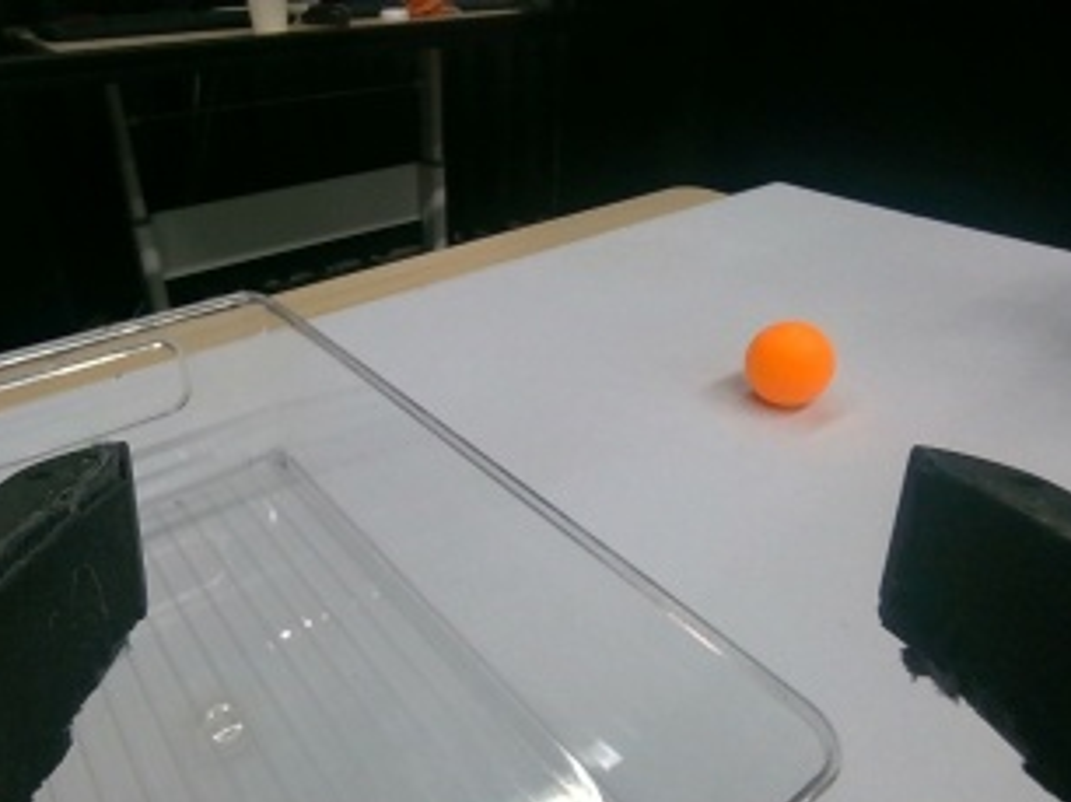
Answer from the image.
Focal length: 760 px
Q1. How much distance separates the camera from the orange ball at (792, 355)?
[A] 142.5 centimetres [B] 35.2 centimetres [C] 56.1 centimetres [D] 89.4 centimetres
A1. B

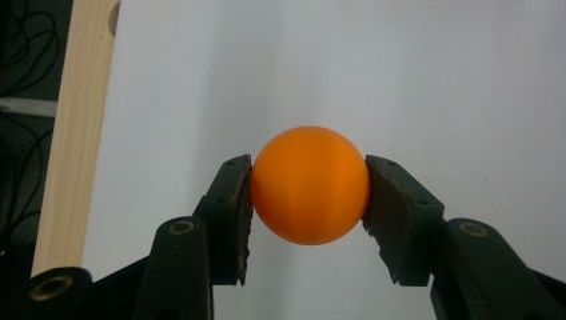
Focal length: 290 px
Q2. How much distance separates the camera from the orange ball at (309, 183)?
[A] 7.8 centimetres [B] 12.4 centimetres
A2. A

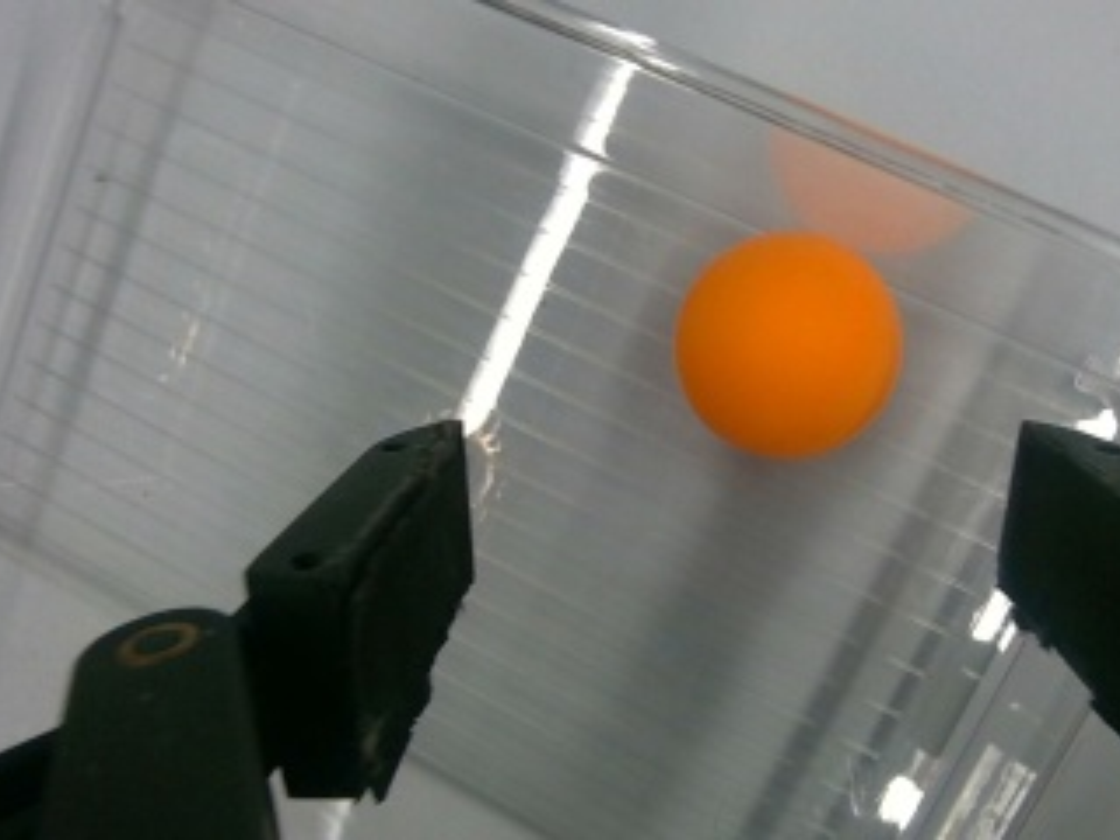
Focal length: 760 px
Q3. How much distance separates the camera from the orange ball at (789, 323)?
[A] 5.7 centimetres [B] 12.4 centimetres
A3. B

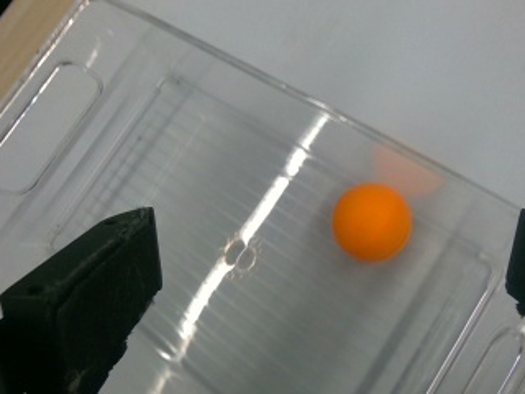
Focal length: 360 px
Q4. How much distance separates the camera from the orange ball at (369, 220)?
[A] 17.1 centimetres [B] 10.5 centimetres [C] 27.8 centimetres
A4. A

